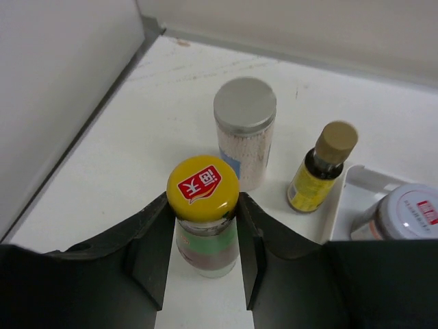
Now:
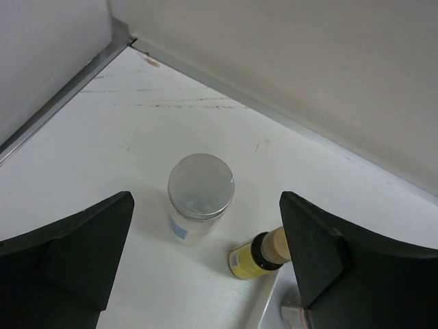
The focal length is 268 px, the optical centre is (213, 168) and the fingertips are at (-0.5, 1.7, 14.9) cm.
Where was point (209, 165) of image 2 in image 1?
[249, 85]
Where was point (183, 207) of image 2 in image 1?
[231, 123]
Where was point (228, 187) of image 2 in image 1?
[270, 98]
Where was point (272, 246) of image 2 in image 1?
[325, 145]
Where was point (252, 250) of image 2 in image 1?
[307, 167]
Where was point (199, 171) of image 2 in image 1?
[241, 91]
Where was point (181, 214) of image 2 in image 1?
[230, 134]
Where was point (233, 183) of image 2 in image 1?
[274, 95]
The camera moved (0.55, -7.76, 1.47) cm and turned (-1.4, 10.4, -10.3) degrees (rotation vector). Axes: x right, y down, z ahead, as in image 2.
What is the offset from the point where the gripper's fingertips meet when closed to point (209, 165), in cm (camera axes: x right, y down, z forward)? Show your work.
Match in image 1: (249, 85)
Lens distortion: small
Without the rotation = (249, 85) rotated by (1.4, -10.4, 10.3) degrees = (215, 82)
Parallax in y = 82 − 165 = -83 px
Pixels from centre = 82 − 168 = -86 px
Depth = (focal length × move down − pixels from centre × move ahead) ÷ parallax = (268 × (-7.76) − (-86) × 1.47) ÷ (-83) = (-2079.68 − (-126.42)) ÷ (-83) = -1953.26 ÷ (-83) = 23.5 cm
Right of the camera = (x − centre x) × depth ÷ focal length = (209 − 213) × 23.5 ÷ 268 = -0.4 cm
Down from the camera = (y − centre y) × depth ÷ focal length = (165 − 168) × 23.5 ÷ 268 = -0.3 cm
From the fingertips = (right, down, depth) − fingertips = (-0.4, -0.3, 23.5) − (-0.5, 1.7, 14.9) = (0.1, -2.0, 8.6) cm
Would the fingertips close on that exact spot? no
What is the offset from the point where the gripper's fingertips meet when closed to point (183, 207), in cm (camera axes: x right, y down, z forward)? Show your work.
Match in image 1: (231, 123)
Lens distortion: small
Without the rotation = (231, 123) rotated by (1.4, -10.4, 10.3) degrees = (191, 116)
Parallax in y = 116 − 207 = -91 px
Pixels from centre = 116 − 168 = -52 px
Depth = (focal length × move down − pixels from centre × move ahead) ÷ parallax = (268 × (-7.76) − (-52) × 1.47) ÷ (-91) = (-2079.68 − (-76.44)) ÷ (-91) = -2003.24 ÷ (-91) = 22.0 cm
Right of the camera = (x − centre x) × depth ÷ focal length = (183 − 213) × 22.0 ÷ 268 = -2.5 cm
Down from the camera = (y − centre y) × depth ÷ focal length = (207 − 168) × 22.0 ÷ 268 = 3.2 cm
From the fingertips = (right, down, depth) − fingertips = (-2.5, 3.2, 22.0) − (-0.5, 1.7, 14.9) = (-2.0, 1.5, 7.1) cm
Would the fingertips close on that exact spot? no
